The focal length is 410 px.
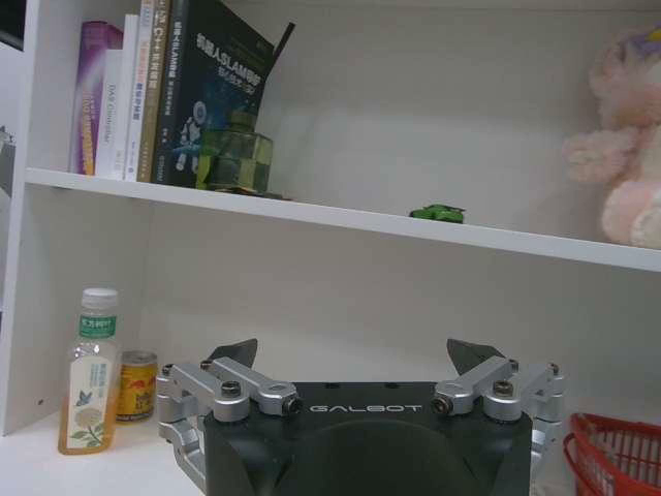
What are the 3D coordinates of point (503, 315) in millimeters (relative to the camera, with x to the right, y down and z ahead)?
(253, 91, 599)

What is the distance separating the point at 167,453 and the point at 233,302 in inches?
9.76

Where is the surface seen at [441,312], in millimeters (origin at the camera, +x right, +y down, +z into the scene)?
(167, 90, 619)

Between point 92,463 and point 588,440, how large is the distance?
610 millimetres

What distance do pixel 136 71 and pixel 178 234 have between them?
0.935 feet

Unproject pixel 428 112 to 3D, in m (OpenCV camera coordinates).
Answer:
(0.145, -0.213, 0.610)

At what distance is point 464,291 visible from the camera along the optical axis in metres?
0.61

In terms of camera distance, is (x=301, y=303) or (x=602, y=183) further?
(x=301, y=303)

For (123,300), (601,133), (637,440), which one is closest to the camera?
(601,133)

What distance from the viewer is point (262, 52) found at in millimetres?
639

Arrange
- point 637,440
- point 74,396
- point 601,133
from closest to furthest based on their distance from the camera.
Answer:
point 601,133
point 74,396
point 637,440

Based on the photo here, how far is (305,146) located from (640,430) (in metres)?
0.63

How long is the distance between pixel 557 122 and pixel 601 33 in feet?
0.42

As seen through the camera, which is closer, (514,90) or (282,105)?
(514,90)

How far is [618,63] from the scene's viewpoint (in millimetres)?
485

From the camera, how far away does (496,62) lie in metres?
0.58

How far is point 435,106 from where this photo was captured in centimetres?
60.7

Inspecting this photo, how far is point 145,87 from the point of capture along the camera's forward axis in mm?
509

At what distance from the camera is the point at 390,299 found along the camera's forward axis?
2.087 feet

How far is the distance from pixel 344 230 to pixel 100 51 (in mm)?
414

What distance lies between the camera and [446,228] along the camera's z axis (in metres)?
0.38

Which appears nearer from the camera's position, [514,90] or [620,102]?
[620,102]

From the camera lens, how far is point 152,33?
1.650 feet
